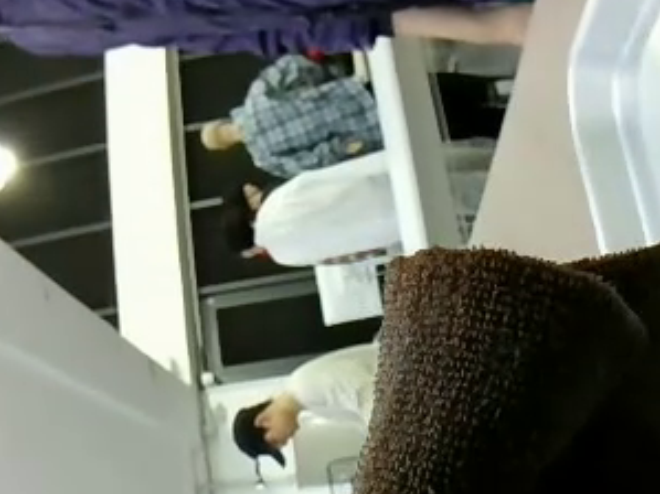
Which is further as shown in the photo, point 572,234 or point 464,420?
point 572,234

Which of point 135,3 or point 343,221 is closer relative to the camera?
point 135,3

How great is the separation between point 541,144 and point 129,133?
750.4cm

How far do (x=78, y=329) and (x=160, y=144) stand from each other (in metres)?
3.66

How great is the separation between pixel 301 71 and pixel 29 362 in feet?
6.87

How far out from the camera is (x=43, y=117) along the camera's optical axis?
780.5 cm

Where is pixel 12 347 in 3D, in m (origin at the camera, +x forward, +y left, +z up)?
(3.537, 1.483, -0.432)

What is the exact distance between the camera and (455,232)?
2.06m

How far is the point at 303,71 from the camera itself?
4.37 meters

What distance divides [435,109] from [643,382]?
7.510 feet

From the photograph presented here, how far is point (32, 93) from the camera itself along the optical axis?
783.4 cm

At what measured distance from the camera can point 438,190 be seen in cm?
210.8

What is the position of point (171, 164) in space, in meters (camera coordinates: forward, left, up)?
(7.683, 1.529, 0.820)

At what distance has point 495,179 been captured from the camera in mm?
942

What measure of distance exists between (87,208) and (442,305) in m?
7.60

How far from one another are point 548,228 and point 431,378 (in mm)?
627

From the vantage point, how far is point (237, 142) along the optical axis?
4719mm

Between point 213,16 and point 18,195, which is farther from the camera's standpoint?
point 18,195

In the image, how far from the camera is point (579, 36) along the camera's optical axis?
0.46 metres

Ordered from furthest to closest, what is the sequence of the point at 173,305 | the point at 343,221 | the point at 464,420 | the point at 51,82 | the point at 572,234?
the point at 51,82 → the point at 173,305 → the point at 343,221 → the point at 572,234 → the point at 464,420

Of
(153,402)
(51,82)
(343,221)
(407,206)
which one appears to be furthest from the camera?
(51,82)

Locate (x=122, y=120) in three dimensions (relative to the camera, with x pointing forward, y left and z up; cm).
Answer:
(787.7, 207.1, 130.8)

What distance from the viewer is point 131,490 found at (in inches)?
184.33
